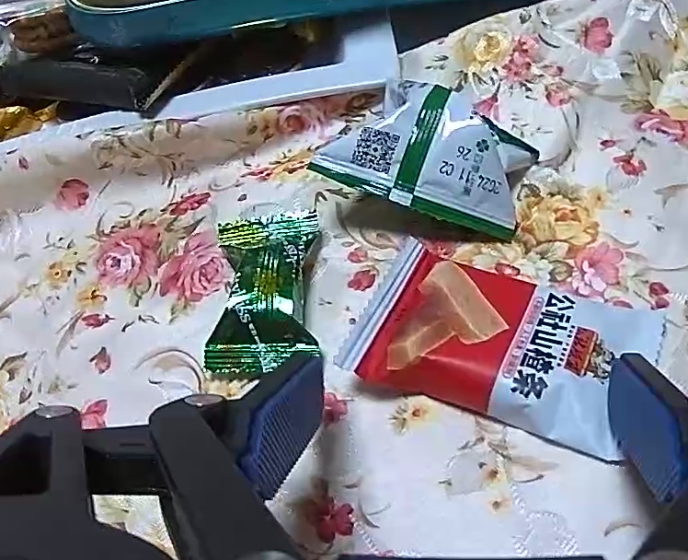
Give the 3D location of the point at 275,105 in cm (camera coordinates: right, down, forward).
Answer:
(-2.7, -6.4, 25.2)

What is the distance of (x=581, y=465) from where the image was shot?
0.153m

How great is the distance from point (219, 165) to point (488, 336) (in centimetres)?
13.3

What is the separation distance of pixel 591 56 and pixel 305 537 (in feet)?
0.644

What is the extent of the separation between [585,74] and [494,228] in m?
0.081

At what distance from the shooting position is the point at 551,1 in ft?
0.828

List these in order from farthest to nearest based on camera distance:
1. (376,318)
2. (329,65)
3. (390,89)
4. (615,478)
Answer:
(329,65)
(390,89)
(376,318)
(615,478)

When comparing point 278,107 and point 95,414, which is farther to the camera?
point 278,107

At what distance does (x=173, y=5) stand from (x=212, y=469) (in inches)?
8.48

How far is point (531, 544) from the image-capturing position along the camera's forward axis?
0.144 metres

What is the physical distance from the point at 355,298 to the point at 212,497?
127 mm

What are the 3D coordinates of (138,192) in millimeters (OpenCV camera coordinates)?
(-80, -32, 257)

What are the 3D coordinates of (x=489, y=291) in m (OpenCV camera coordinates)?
(0.039, 0.003, 0.183)

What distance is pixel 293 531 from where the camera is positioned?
0.160m

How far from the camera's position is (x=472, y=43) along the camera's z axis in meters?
0.251

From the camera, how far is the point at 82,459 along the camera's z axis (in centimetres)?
8.8

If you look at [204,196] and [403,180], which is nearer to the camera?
[403,180]

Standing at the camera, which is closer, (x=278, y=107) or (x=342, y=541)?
(x=342, y=541)

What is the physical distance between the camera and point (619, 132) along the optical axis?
0.728 feet

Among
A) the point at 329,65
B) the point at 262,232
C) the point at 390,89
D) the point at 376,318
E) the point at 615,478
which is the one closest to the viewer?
the point at 615,478

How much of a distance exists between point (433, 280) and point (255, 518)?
0.122 m

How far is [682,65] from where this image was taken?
0.236 meters

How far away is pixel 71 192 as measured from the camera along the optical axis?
256mm
